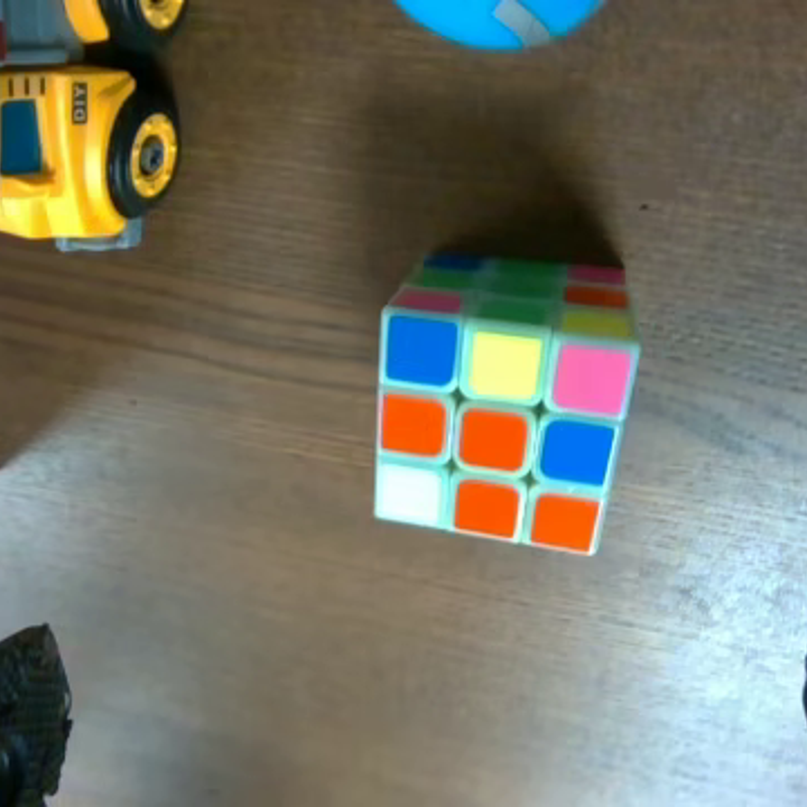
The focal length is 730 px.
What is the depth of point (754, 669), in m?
0.247
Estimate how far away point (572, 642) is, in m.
0.259
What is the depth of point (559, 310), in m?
0.165
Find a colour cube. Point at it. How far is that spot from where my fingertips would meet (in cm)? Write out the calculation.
Where the fingertips would meet: at (415, 668), depth ≈ 9.5 cm
Colour cube: at (509, 337), depth ≈ 15.6 cm
Ahead = object depth − fingertip depth = 15.6 − 9.5 = 6.1 cm
Right of the fingertips ≈ 2.0 cm
Down from the fingertips ≈ -4.8 cm
Total distance = √(ahead² + right² + down²) = √(6.1² + 2.0² + (-4.8)²) = 8.0 cm
